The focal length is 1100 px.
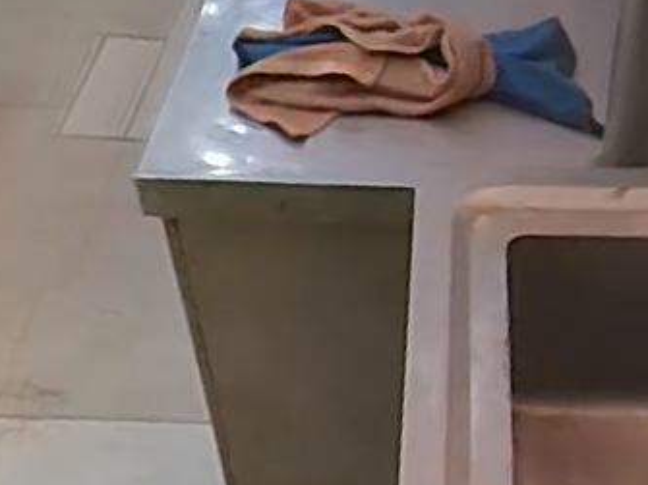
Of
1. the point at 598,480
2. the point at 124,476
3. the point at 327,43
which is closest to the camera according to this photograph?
the point at 598,480

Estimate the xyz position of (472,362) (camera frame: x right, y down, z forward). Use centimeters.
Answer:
(9.9, 8.0, 72.4)

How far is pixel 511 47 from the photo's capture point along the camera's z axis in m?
1.03

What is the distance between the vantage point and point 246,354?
1080 mm

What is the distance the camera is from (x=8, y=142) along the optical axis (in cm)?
230.2

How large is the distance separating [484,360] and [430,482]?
0.364ft

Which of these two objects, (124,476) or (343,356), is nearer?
(343,356)

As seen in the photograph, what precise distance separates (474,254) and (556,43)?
0.34 meters

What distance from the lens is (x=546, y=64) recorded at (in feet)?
3.37

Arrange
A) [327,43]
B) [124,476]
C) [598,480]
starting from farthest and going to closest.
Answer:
[124,476] > [327,43] > [598,480]

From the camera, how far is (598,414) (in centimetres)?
88.2

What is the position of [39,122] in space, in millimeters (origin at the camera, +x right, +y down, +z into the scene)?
(-558, -238, 2340)

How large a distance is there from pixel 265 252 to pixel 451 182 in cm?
22.7

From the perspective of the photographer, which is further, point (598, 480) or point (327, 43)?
point (327, 43)

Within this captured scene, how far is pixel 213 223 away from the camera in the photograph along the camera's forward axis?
995 millimetres

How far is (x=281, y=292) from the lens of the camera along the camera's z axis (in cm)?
101.3

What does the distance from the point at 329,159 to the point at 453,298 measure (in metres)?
0.25

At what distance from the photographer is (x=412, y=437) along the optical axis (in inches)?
26.49

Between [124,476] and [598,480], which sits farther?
[124,476]

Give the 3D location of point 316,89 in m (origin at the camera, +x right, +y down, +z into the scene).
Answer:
(-0.004, -0.135, 0.995)

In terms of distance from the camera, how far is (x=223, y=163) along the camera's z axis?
96.4 cm

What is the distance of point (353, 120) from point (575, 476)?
0.37 metres

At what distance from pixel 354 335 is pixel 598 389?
234mm
